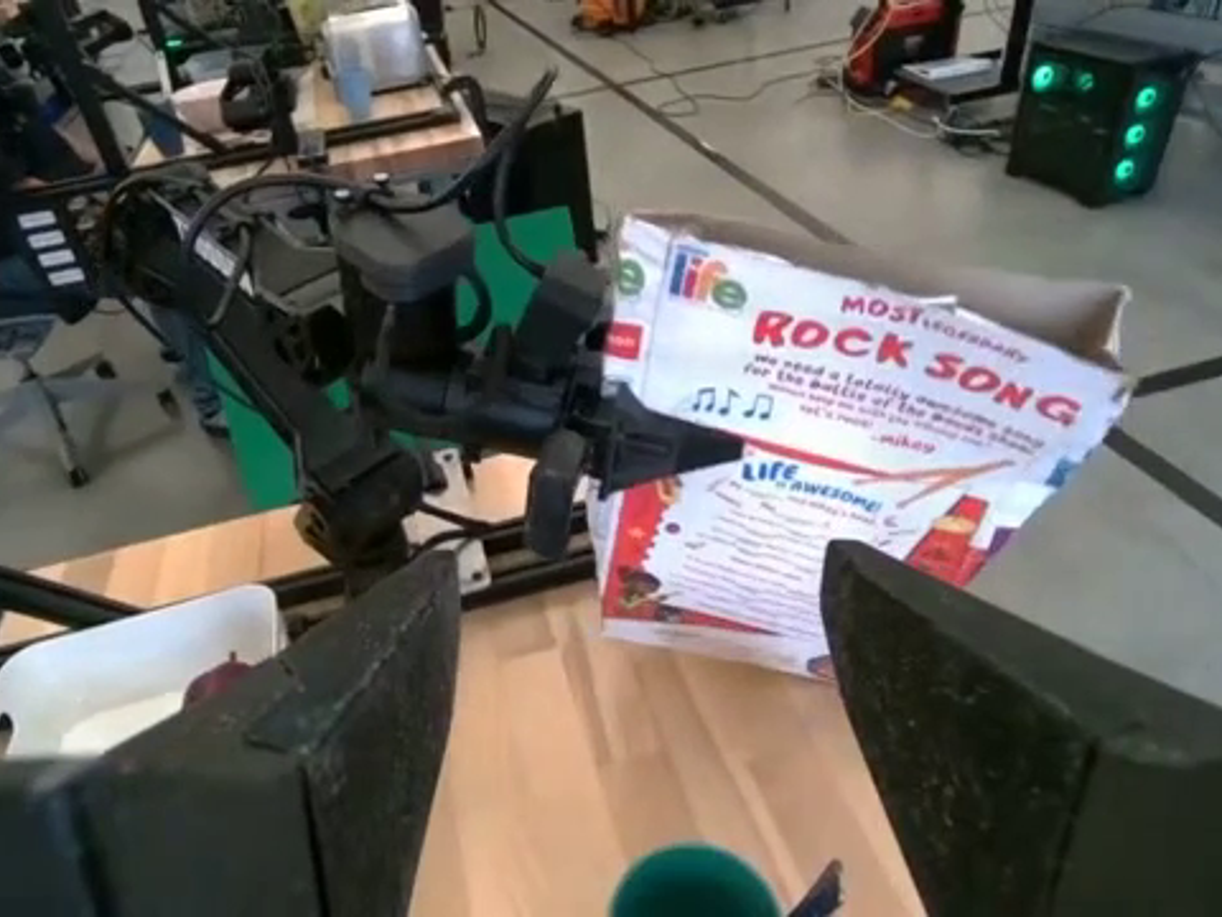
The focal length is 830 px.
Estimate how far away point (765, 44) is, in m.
5.268
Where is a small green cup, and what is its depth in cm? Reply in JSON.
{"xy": [691, 880], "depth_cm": 39.6}
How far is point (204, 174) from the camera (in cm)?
56.3
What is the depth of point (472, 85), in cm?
202.2
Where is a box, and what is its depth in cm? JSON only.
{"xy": [917, 383], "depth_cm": 37.3}
